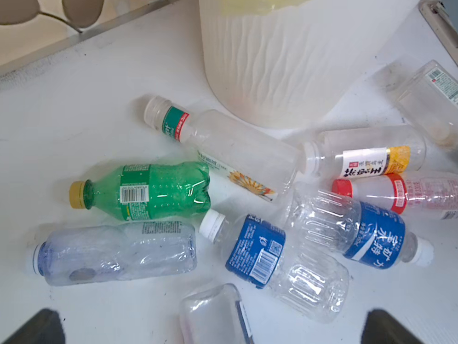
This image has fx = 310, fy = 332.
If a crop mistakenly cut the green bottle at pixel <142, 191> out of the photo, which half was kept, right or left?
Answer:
Right
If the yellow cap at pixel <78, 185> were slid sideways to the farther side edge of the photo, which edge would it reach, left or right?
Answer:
Right
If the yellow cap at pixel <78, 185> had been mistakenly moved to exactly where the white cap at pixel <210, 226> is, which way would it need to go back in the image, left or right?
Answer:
Left
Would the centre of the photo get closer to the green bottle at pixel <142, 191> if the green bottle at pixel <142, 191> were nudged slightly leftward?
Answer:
No
